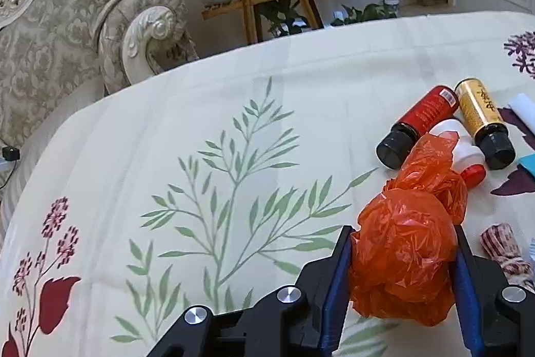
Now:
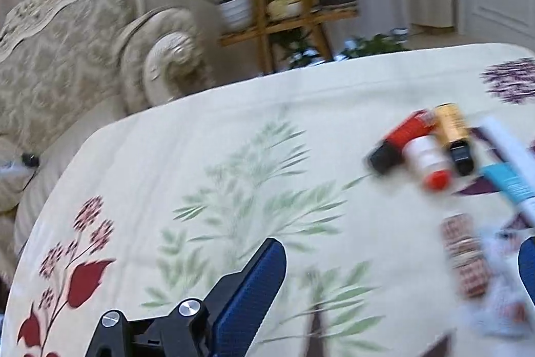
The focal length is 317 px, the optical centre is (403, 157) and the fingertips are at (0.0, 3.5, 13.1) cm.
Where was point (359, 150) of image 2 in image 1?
[364, 136]
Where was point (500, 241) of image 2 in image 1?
out of view
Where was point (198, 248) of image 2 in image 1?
[169, 266]
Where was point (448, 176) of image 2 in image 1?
[485, 171]
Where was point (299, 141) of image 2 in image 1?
[288, 124]
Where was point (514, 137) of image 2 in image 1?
out of view
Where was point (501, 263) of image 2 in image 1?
out of view
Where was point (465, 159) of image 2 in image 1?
[506, 148]
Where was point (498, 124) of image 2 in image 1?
[533, 105]
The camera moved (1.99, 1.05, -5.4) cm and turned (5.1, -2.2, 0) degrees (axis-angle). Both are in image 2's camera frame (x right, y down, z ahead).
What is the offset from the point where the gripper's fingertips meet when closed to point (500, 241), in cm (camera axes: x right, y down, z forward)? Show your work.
In image 1: out of view, so can't triangulate
Depth by eye ≈ 18.5 cm
Right of the camera ≈ 6.0 cm
Down from the camera ≈ 5.2 cm
From the fingertips = (right, down, depth) - fingertips = (6.0, 5.2, 18.5) - (0.0, 3.5, 13.1) = (6.0, 1.7, 5.4) cm
Between the fingers? no
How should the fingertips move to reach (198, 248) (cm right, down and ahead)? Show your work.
In image 1: (169, 266)
Lens distortion: too large to triangulate
Depth by eye ≈ 20.0 cm
Right of the camera ≈ -15.9 cm
Down from the camera ≈ 7.0 cm
From the fingertips = (right, down, depth) - fingertips = (-15.9, 7.0, 20.0) - (0.0, 3.5, 13.1) = (-15.9, 3.5, 6.9) cm
Between the fingers? no
